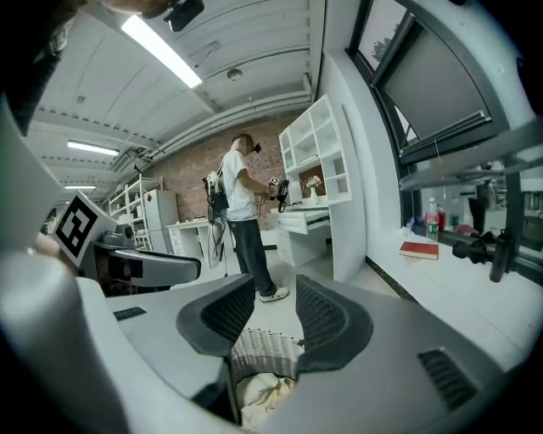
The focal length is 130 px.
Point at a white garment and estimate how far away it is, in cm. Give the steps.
Pixel: (242, 208)
Edge pixels: (235, 151), (242, 220)
Size in pixels = sqrt((242 - 235)**2 + (220 - 151)**2) = 69 px
Actual size ~ 54.9 cm
Distance from the camera = focal length * actual size / size in pixels = 130 * 54.9 / 69 = 103.4 cm
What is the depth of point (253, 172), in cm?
228.1
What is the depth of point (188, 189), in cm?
260.8
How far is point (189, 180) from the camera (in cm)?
258.6
